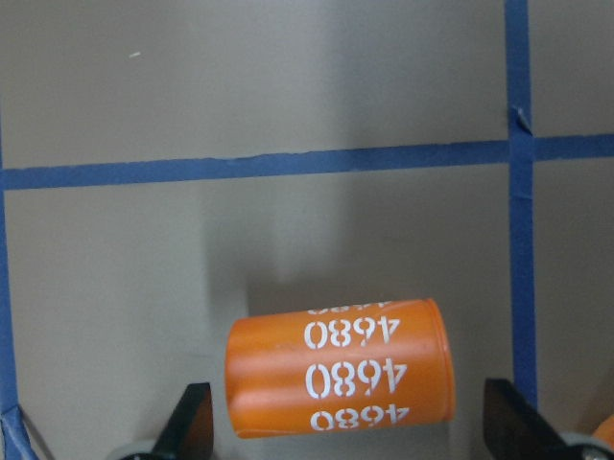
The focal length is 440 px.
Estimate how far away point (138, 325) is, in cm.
20.4
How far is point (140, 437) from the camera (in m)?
0.206
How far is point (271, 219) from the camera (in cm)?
19.8
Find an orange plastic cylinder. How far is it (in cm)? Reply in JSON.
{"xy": [355, 366], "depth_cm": 15.7}
